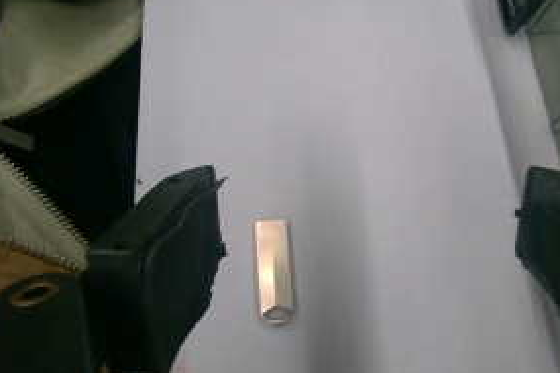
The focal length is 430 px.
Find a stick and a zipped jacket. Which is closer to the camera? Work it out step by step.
Stick: at (274, 271), depth ≈ 16.2 cm
Zipped jacket: at (4, 75), depth ≈ 21.9 cm
Comparison: 16.2 < 21.9
Closer: stick
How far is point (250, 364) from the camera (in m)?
0.154
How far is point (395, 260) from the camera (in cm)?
16.5
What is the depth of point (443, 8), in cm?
19.9
